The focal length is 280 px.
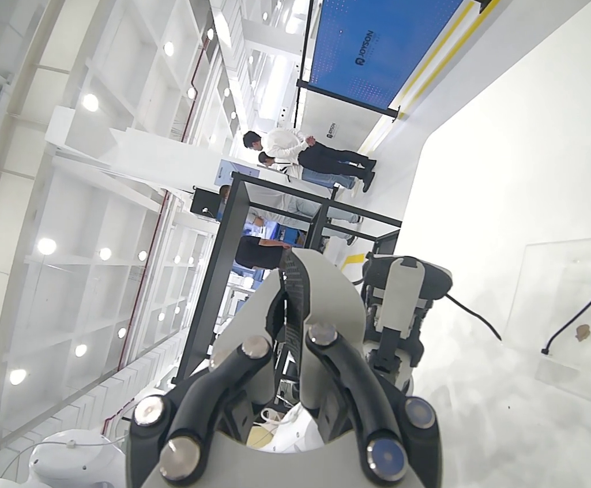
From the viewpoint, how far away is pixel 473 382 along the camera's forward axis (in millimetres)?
355

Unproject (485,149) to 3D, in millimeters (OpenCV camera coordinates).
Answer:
(320, -161, 446)

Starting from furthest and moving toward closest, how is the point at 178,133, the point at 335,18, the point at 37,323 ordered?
the point at 178,133 > the point at 37,323 > the point at 335,18

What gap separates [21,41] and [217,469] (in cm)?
603.3

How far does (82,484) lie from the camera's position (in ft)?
1.439

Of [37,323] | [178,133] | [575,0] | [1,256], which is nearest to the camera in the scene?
[575,0]

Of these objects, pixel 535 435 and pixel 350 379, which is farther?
pixel 535 435

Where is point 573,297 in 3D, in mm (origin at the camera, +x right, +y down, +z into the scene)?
(272, 53, 249)

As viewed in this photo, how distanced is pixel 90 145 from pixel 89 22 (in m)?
1.767

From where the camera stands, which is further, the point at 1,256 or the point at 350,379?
the point at 1,256

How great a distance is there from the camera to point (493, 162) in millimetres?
419

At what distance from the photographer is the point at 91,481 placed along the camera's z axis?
445mm

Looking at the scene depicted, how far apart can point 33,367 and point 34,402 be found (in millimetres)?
672

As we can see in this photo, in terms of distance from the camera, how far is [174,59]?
5.536 meters

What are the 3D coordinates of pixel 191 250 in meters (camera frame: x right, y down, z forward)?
(-2.961, 0.129, 7.904)

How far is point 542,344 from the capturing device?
27.1cm

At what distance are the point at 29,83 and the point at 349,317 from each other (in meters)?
6.084

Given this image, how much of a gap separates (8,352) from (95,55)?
461.9 centimetres

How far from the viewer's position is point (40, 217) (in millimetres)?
4079

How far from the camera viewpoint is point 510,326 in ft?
1.050

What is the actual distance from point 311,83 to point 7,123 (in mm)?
4560

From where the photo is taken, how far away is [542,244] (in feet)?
0.982
